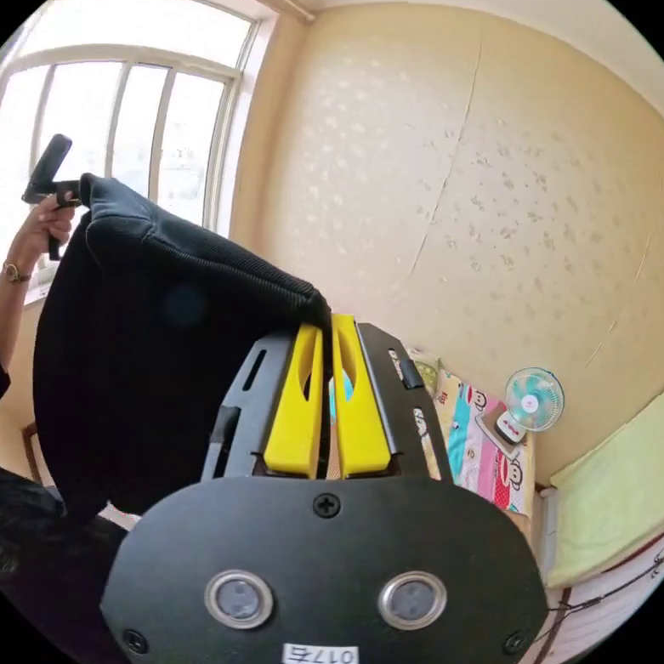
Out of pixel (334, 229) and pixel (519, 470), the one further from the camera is pixel (334, 229).
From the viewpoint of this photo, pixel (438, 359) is 4.6 ft away.
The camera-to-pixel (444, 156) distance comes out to 3.2 ft.
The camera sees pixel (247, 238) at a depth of 5.9 ft.
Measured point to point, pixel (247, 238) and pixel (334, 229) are 2.5 ft apart.
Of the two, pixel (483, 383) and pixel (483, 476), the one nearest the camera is pixel (483, 476).
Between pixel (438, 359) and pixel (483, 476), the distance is 2.4 ft.
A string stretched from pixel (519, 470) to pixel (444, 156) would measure 5.5 ft.
